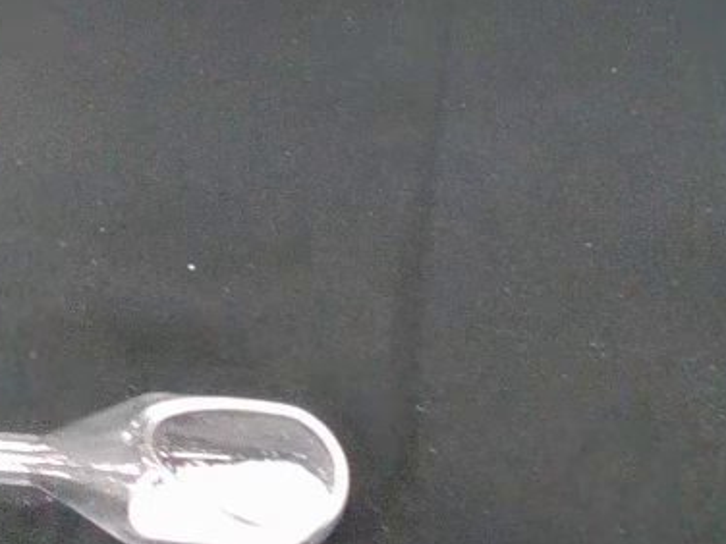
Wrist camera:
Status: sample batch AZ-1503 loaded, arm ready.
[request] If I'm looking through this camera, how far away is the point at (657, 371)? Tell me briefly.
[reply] 30.5 centimeters, roughly.
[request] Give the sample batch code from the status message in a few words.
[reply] AZ-1503
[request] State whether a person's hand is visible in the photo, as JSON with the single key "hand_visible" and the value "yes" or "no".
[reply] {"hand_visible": "no"}
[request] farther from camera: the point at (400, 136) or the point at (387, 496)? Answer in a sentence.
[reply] My answer is the point at (400, 136).
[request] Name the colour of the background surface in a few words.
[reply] Dark grey or black
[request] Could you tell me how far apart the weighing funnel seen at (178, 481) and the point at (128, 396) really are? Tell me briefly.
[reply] About 4.0 centimeters apart.
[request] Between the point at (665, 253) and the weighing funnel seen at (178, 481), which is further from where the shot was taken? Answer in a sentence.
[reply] I think the point at (665, 253).
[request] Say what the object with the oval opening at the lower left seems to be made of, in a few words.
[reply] Clear glass or plastic
